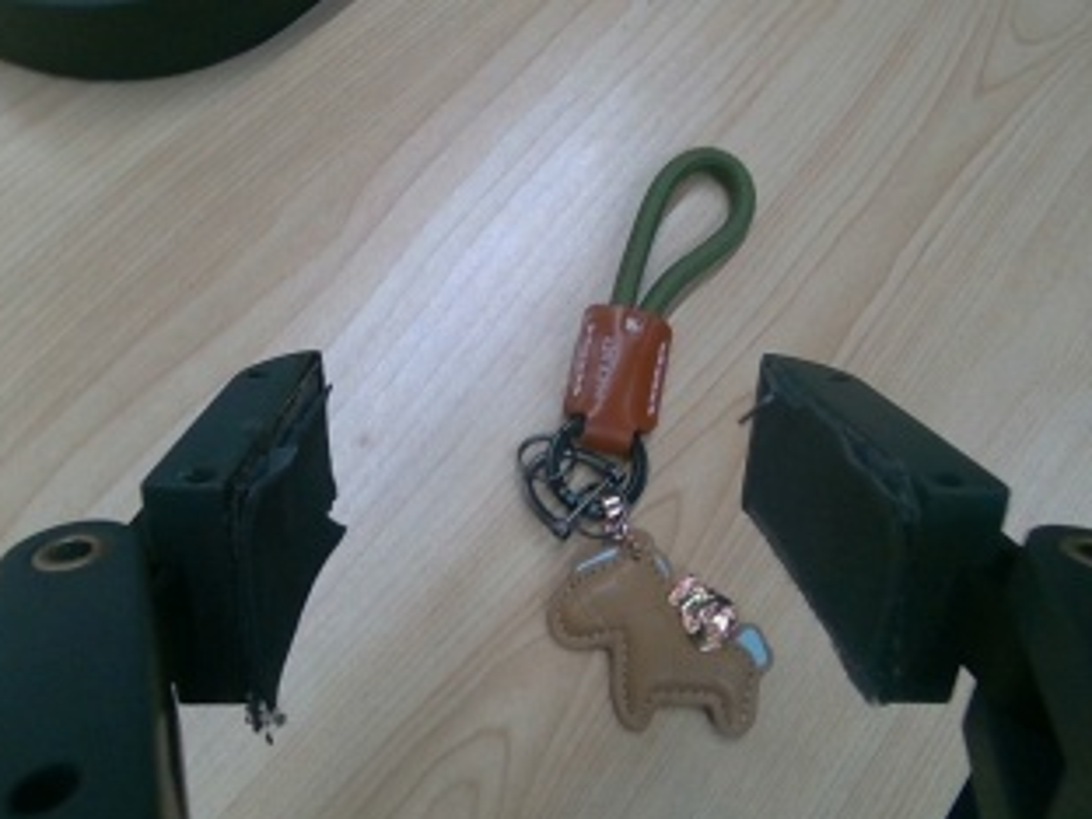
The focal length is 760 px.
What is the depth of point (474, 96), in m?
0.239
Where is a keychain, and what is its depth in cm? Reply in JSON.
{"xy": [638, 610], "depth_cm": 19.3}
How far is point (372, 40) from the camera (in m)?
0.242
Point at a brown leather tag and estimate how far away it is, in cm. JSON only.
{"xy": [621, 358], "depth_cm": 20.5}
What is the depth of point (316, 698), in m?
0.187
